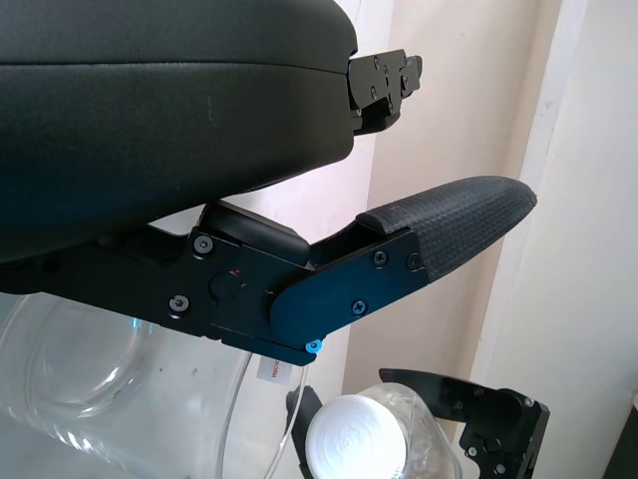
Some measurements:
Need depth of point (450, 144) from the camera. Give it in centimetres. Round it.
59 centimetres

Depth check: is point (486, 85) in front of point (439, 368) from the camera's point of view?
Yes

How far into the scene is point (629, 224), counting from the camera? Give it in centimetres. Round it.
60 centimetres

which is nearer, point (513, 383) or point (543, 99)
Point (543, 99)

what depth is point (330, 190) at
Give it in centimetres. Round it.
45 centimetres

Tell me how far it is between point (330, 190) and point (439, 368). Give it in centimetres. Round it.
42 centimetres

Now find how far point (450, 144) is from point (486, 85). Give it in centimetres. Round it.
9 centimetres

